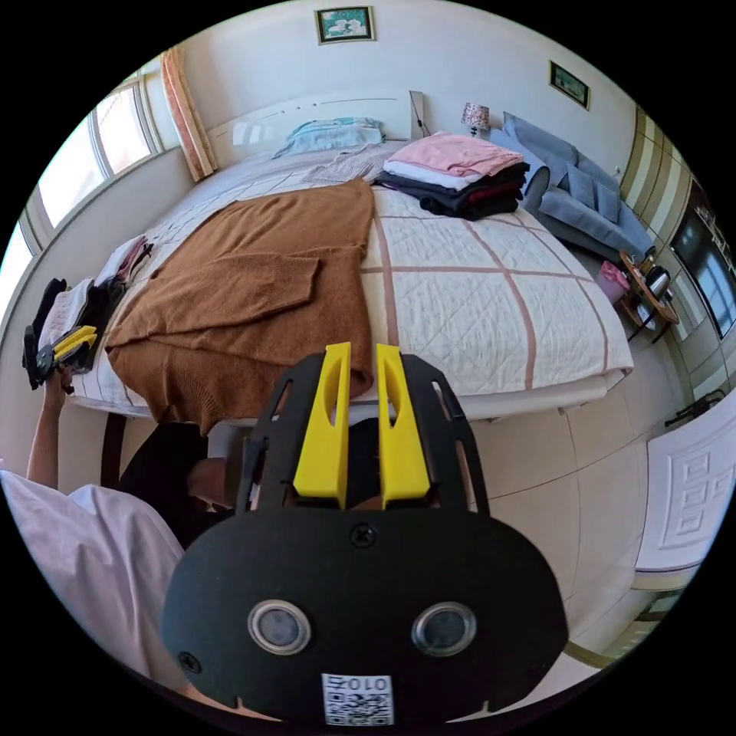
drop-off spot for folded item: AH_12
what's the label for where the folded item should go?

AH_12

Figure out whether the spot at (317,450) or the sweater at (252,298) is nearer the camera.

spot at (317,450)

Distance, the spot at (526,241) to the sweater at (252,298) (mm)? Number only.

501

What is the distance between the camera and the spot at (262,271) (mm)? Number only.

267

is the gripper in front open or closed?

it's slightly open, with a small gap between the fingers.

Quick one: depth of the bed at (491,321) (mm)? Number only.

233

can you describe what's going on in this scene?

it's a bedroom with a brown sweater spread out on a bed and stacks of folded clothes on either side of it. a person in a light top is at the lower left, with another yellow-fingered gripper near the clothes on the left. there's a blue-grey sofa and a patterned lamp in the back.

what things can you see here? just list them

bed, brown sweater, folded clothes, sofa, lamp, framed pictures, curtain, grippers

